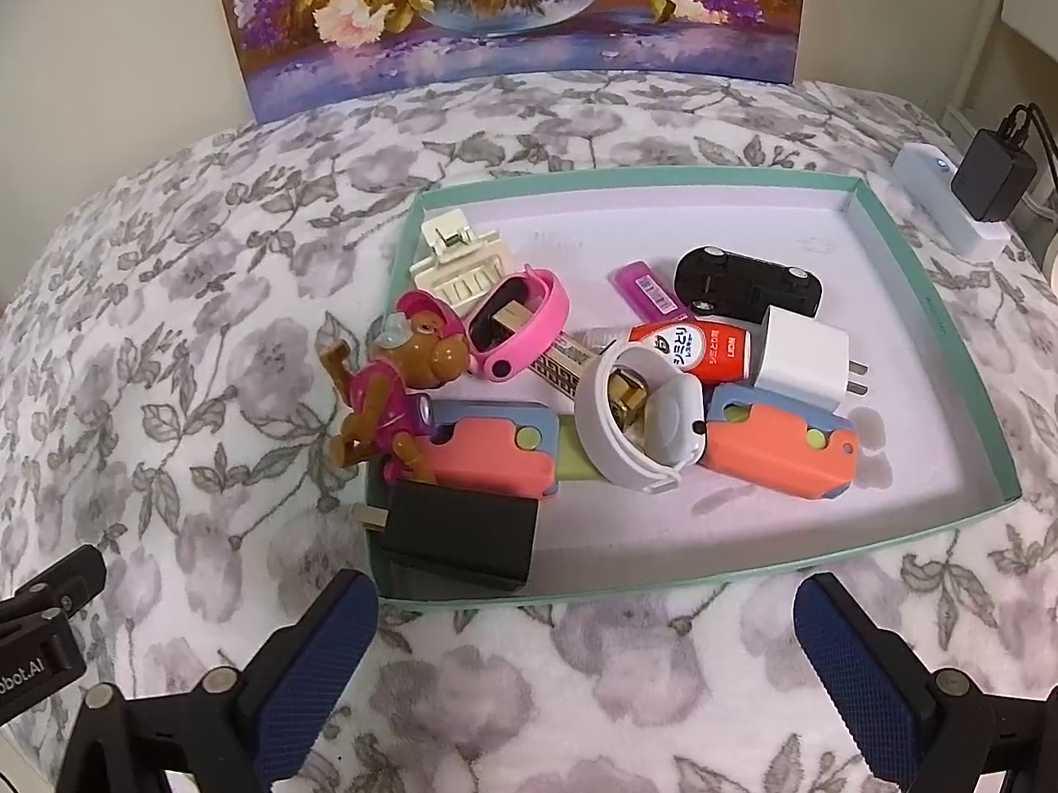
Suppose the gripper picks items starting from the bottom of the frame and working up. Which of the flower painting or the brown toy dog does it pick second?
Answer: the flower painting
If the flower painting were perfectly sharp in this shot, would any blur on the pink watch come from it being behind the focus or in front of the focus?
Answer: in front of the focus
